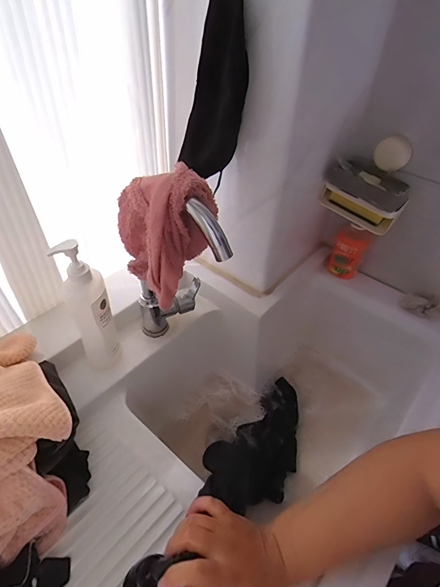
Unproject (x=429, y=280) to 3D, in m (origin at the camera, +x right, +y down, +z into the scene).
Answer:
(0.400, -0.025, 0.672)

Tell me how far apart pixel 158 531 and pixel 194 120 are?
553 mm

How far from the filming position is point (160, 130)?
0.625 m

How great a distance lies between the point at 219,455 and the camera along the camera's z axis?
24.47 inches

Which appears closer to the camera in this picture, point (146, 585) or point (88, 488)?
point (146, 585)

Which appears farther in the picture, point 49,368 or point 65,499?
point 49,368

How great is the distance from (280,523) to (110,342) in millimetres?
355

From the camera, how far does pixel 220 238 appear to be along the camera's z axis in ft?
1.401

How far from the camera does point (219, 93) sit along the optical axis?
1.556 feet

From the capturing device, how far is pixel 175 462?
518 millimetres

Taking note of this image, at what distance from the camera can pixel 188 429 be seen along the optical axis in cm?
71.4

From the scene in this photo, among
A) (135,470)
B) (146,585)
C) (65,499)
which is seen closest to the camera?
(146,585)

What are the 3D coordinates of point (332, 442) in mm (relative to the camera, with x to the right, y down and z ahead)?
(226, 299, 707)

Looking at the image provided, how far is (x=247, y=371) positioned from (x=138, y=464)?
338mm

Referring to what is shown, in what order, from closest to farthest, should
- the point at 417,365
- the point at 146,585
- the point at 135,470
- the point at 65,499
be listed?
the point at 146,585, the point at 65,499, the point at 135,470, the point at 417,365

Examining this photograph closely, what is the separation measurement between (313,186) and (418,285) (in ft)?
0.938

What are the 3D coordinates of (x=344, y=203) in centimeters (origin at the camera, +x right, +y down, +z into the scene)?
(22.5, -16.3, 63.6)

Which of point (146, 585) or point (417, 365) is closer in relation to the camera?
point (146, 585)

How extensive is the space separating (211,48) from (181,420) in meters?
0.641

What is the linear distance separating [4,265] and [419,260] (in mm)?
722

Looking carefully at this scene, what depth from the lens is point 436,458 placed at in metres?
0.346

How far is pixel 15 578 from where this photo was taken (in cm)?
38.4

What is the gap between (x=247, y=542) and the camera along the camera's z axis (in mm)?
368
